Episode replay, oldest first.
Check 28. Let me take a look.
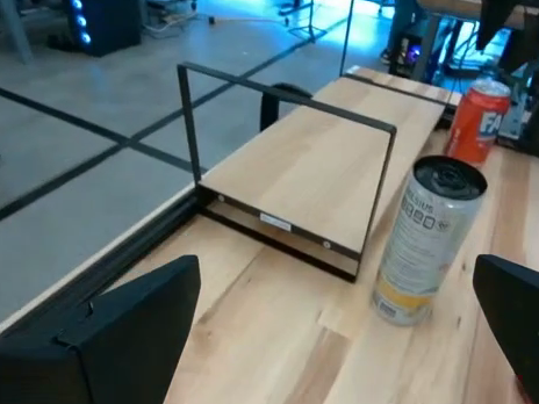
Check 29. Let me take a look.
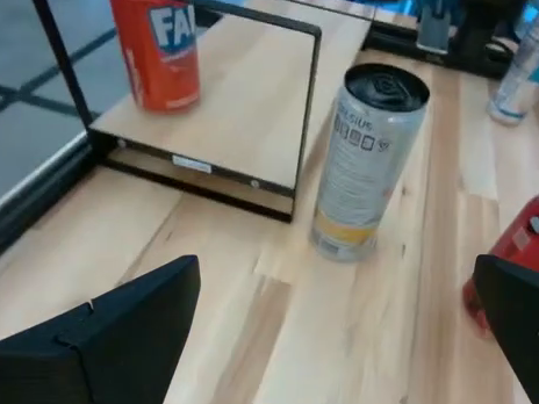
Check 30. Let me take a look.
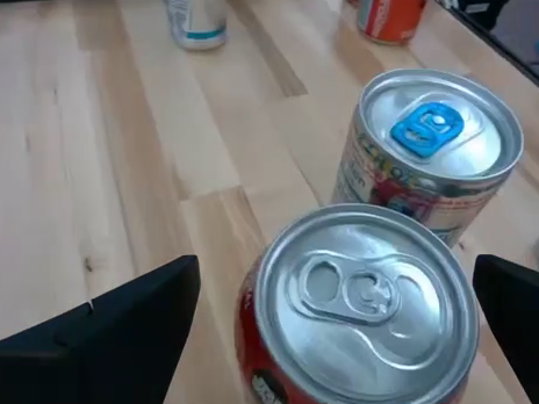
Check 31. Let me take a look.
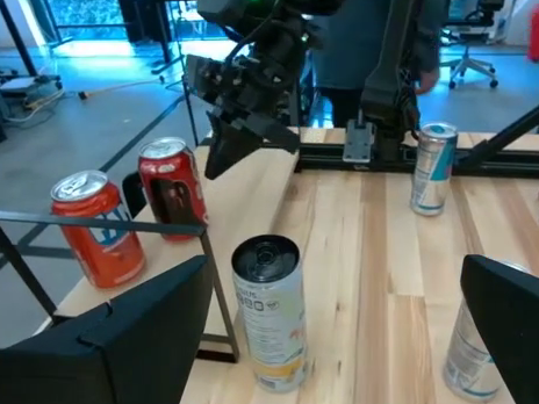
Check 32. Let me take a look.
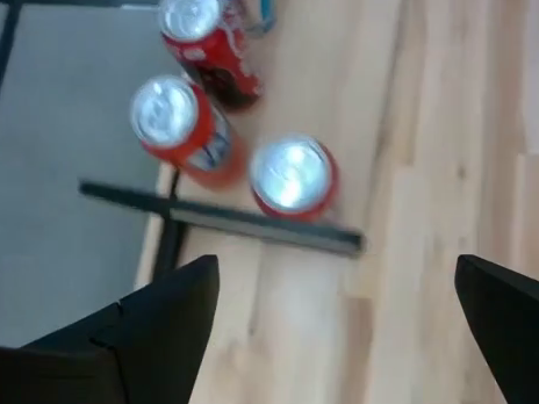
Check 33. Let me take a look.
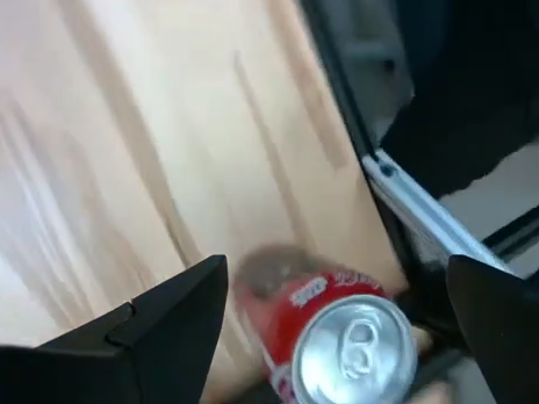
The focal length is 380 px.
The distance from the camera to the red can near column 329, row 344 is 0.17 meters.
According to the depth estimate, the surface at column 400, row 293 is 0.31 meters from the camera.
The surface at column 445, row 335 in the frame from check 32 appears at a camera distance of 0.36 meters.
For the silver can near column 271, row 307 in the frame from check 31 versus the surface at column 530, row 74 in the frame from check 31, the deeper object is the surface at column 530, row 74 in the frame from check 31.
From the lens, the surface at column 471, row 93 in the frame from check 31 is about 3.34 meters away.
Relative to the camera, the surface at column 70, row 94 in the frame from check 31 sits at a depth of 3.86 meters.
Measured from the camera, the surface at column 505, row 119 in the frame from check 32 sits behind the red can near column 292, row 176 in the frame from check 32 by 0.13 meters.
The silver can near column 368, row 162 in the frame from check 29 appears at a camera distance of 0.24 meters.
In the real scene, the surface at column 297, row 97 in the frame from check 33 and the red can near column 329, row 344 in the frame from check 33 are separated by 0.19 meters, point to point.
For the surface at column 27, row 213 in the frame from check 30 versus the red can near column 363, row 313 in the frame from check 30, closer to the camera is the red can near column 363, row 313 in the frame from check 30.
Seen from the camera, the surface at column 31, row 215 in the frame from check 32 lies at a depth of 1.45 meters.
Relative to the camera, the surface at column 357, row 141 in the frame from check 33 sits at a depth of 0.30 meters.
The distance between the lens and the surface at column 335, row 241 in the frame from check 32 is 0.37 meters.
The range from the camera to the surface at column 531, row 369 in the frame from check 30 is 0.08 meters.
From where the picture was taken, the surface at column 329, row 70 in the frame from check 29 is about 0.47 meters away.
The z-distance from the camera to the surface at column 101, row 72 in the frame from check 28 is 2.73 meters.
